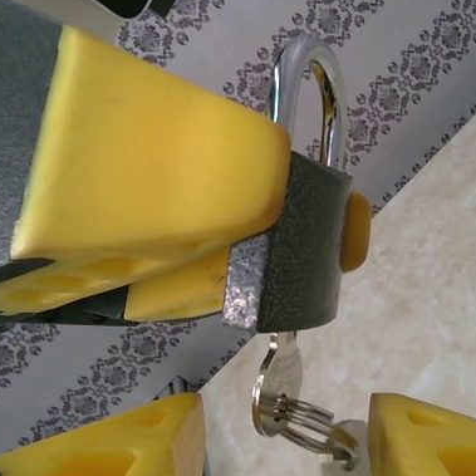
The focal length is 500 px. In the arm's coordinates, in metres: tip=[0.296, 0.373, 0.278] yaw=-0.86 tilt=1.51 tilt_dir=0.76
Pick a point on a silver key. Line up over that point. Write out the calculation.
Silver key: at (273, 372)
Where the gripper would land: (287, 418)
Error right in the image ≈ 0.007 m, after correcting for the viewing angle (in raw pixels, the point is left of the landing spot)
Error up in the image ≈ -0.002 m
Image right, in the arm's axes = (cos(yaw), sin(yaw)) = (cos(-0.86), sin(-0.86)) = (0.652, -0.758)
Image up, in the arm's axes = (-sin(yaw), cos(yaw)) = (0.758, 0.652)
Move = error right × image right + error up × image up = 0.007 × (0.652, -0.758) + (-0.002) × (0.758, 0.652) = (0.003, -0.007) m
Goal = tip + move = (0.296, 0.373) + (0.003, -0.007) = (0.299, 0.366) m
Distance to move = √(0.003² + (-0.007)²) = 0.008 m
Lined up before the move (within 0.02 m)? 0.008 < 0.02, so yes
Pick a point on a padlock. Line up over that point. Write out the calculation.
Padlock: at (308, 249)
Where the gripper would land: (287, 418)
Error right in the image ≈ 0.026 m
Error up in the image ≈ 0.004 m
Image right, in the arm's axes = (cos(yaw), sin(yaw)) = (cos(-0.86), sin(-0.86)) = (0.652, -0.758)
Image up, in the arm's axes = (-sin(yaw), cos(yaw)) = (0.758, 0.652)
Move = error right × image right + error up × image up = 0.026 × (0.652, -0.758) + 0.004 × (0.758, 0.652) = (0.020, -0.017) m
Goal = tip + move = (0.296, 0.373) + (0.020, -0.017) = (0.316, 0.356) m
Distance to move = √(0.020² + (-0.017)²) = 0.026 m
Lined up before the move (within 0.02 m)? 0.026 ≥ 0.02, so no
